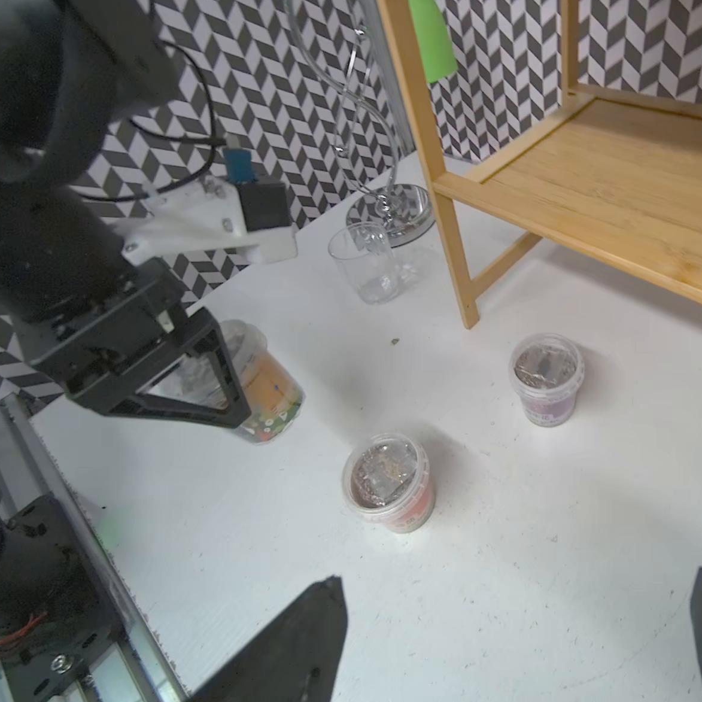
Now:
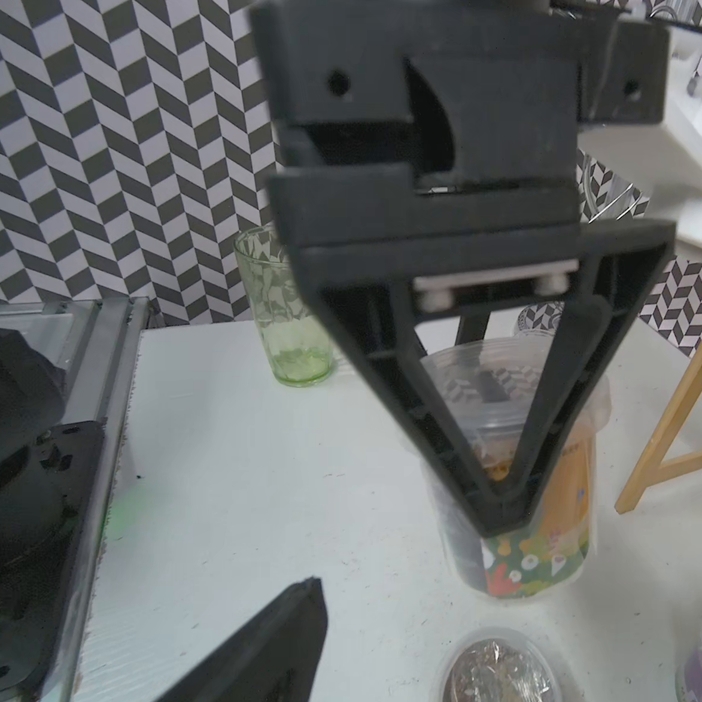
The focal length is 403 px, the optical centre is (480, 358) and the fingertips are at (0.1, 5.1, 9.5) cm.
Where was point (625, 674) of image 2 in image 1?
[488, 420]
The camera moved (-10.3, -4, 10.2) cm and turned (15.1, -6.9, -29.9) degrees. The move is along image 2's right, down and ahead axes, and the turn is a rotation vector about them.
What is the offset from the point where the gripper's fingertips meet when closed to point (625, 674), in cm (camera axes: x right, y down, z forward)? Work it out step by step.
Match in image 1: (488, 420)
Lens distortion: small
Corrected for the turn = (488, 420) rotated by (-15.1, 6.9, 29.9) degrees = (474, 540)
Shift in x = 474 - 625 = -151 px
Pixels from centre = 474 - 480 = -6 px
Depth = (focal length * move right - pixels from centre * move ahead) / shift = (403 * (-10.3) - (-6) * 10.2) / (-151) = (-4150.9 - (-61.2)) / (-151) = -4089.7 / (-151) = 27.1 cm
Right of the camera ≈ 9.6 cm
Down from the camera ≈ 19.9 cm
From the fingertips = (right, down, depth) - fingertips = (9.6, 19.9, 27.1) - (0.1, 5.1, 9.5) = (9.5, 14.8, 17.6) cm
Between the fingers? no
